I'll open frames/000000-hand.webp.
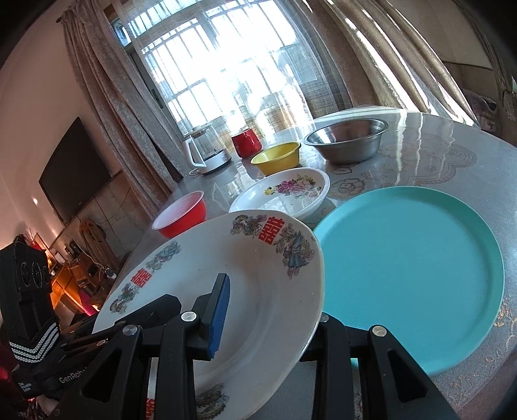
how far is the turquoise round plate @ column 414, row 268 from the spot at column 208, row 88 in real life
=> It's about 1531mm.
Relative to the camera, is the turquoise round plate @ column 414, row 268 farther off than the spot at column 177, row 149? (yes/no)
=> no
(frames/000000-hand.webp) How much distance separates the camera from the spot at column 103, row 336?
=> Maybe 82mm.
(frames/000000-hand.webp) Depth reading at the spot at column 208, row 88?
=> Close to 1160mm.
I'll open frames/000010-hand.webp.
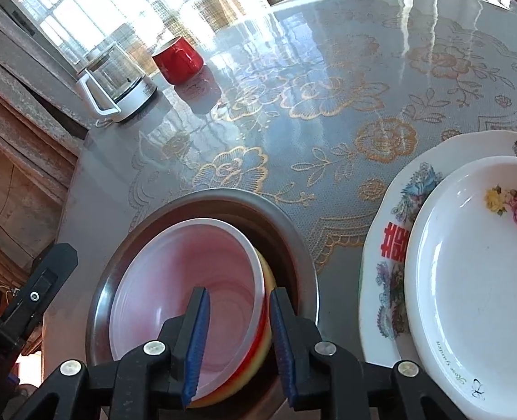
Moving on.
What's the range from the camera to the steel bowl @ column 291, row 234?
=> 148mm from the camera.
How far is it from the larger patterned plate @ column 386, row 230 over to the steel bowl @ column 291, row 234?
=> approx 53mm
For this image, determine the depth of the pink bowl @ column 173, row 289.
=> The camera is 191mm from the pink bowl @ column 173, row 289.
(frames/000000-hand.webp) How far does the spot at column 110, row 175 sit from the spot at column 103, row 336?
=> roughly 1546mm
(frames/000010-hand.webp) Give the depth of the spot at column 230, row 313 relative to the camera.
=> The depth is 188mm.
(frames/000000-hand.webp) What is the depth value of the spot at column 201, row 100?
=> The spot at column 201, row 100 sits about 1210mm away.
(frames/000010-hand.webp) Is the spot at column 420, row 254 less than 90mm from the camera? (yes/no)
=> no
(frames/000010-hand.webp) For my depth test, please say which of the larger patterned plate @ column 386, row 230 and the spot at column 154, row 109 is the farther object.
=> The spot at column 154, row 109, I'd say.
